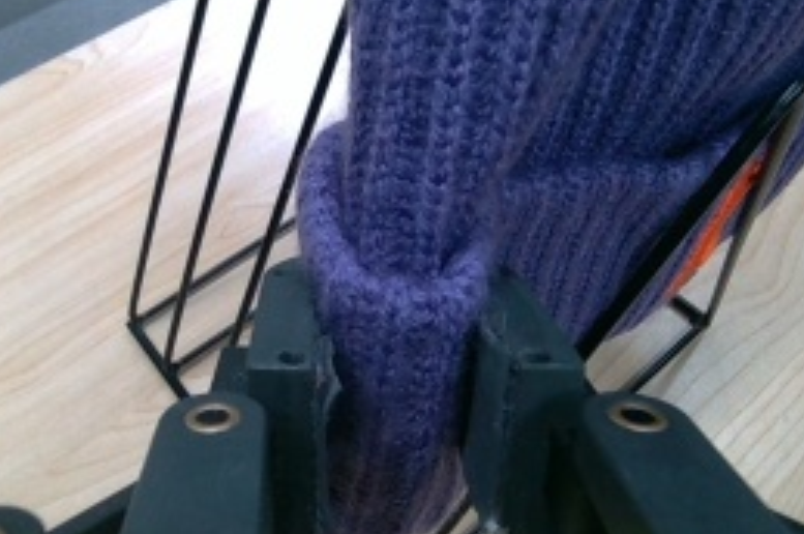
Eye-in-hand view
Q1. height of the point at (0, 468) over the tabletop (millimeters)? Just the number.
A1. 0

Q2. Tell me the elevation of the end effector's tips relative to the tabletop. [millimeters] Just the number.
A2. 156

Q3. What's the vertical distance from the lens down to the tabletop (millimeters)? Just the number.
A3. 253

